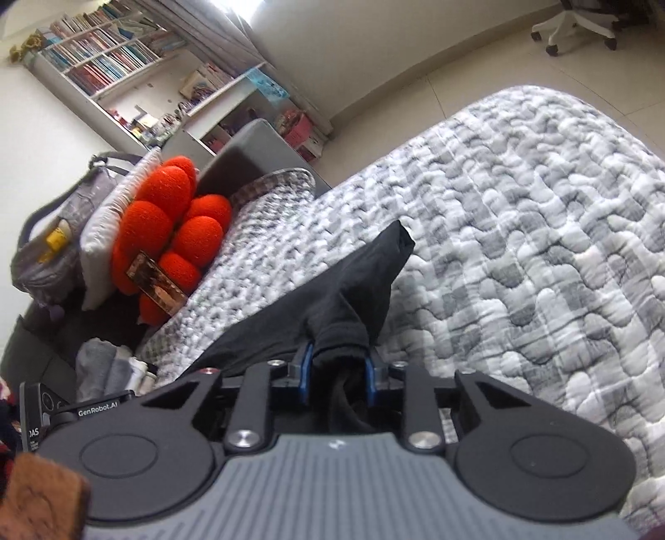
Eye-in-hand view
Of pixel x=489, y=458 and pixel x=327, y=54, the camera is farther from pixel x=327, y=54.
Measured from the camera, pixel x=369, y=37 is 1.53 m away.
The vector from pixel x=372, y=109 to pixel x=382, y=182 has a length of 1.85 m.
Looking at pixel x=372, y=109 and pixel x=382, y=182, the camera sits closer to pixel x=382, y=182.
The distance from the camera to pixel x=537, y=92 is 0.23 m.
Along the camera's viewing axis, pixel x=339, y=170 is 1.59 m out.
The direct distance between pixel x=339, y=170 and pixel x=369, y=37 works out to 0.98 m.
